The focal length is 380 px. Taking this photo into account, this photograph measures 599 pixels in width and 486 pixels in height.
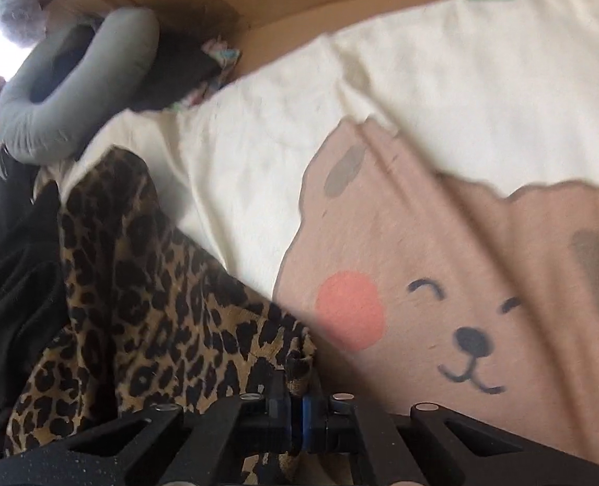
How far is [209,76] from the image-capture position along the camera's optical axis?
1.325 feet

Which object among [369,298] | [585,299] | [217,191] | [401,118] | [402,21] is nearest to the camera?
[585,299]

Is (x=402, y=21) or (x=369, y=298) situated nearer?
(x=369, y=298)

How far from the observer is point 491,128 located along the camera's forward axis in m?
0.155

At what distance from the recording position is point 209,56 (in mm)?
418

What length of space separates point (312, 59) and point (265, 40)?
168 millimetres

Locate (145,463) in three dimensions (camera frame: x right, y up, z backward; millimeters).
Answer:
(-29, -41, -60)

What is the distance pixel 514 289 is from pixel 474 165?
0.059 metres

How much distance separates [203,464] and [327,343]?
0.113 metres

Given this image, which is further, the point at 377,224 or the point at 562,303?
the point at 377,224

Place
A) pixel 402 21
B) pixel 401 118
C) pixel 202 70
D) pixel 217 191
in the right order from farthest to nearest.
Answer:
1. pixel 202 70
2. pixel 217 191
3. pixel 402 21
4. pixel 401 118

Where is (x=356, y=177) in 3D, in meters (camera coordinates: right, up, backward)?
(0.028, 0.033, -0.192)

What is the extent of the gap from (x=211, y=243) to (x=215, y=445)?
192 millimetres

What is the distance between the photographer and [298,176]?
0.733ft

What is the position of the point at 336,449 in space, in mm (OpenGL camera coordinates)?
(9, -51, -86)

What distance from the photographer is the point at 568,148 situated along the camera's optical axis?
0.418ft

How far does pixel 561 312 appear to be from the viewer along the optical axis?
0.110m

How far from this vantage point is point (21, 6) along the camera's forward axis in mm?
386

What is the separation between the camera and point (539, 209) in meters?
0.129

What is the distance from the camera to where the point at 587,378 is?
9.5cm

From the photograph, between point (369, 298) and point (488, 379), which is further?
point (369, 298)

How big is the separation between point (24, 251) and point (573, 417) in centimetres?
46.1

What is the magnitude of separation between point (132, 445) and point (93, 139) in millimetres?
410
